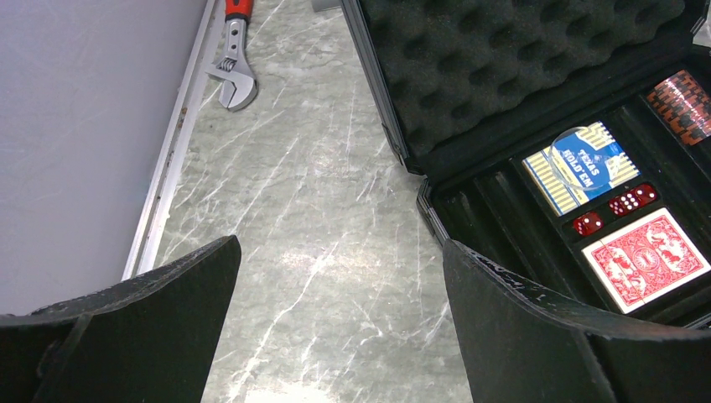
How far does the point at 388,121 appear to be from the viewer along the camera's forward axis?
1.035 ft

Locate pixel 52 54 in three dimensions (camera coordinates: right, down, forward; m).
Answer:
(-0.269, -0.133, 0.319)

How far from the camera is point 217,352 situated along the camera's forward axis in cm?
37.4

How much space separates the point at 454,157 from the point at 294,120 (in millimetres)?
194

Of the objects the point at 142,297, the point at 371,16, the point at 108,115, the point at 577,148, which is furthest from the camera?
the point at 108,115

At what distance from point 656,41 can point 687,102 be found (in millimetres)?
66

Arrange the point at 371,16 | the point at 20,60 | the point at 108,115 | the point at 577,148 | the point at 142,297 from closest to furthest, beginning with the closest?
the point at 142,297 → the point at 371,16 → the point at 20,60 → the point at 577,148 → the point at 108,115

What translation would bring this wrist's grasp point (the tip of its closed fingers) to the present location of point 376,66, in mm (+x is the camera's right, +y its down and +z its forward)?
(23, -121, 125)

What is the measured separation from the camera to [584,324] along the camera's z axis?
6.6 cm

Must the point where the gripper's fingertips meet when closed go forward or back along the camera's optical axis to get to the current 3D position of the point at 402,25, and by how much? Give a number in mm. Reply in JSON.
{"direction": "forward", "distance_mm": 123}

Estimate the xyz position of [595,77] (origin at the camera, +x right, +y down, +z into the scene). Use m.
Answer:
(0.231, -0.121, 0.343)

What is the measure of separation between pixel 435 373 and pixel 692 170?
319mm

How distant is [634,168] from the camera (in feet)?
1.144

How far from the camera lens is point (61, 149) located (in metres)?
0.341

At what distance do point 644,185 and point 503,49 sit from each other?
19.4 centimetres

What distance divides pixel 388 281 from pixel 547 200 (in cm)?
17.6

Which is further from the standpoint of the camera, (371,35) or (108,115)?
(108,115)

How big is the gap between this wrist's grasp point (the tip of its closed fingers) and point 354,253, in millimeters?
237

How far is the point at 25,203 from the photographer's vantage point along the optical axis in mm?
318

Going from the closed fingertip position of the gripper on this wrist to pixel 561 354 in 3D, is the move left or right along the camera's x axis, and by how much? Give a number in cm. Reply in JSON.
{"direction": "right", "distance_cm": 4.3}

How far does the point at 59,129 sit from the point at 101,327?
36.4cm

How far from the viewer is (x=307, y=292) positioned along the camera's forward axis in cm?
37.9

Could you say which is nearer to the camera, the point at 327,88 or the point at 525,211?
the point at 525,211

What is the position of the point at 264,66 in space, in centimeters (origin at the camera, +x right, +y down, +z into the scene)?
(-11.2, -17.0, 44.9)

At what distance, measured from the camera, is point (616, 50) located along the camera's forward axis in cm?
35.3

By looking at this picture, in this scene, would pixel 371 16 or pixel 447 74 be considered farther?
pixel 447 74

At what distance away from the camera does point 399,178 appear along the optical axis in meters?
0.399
